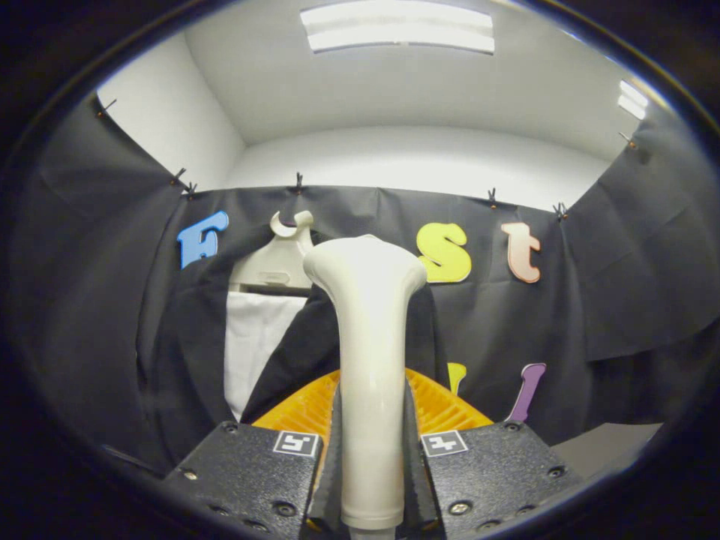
Operator: How far away does the spot at pixel column 259, row 118 sit from the point where this was shot?
Robot: 144 centimetres
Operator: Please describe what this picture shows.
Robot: A wide-angle view shows a gripper with black and orange parts holding an off-white, handle-shaped object in front of black fabric decorated with colorful letters, with a white ceiling and lights above.
Operator: distance camera the spot at column 253, row 345
Robot: 24 centimetres
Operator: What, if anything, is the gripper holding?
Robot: The gripper is holding a smooth, off-white object with a long handle and a wider, flared top.
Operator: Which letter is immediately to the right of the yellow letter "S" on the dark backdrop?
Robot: A pale pink letter "t" is immediately to the right of the yellow "S".
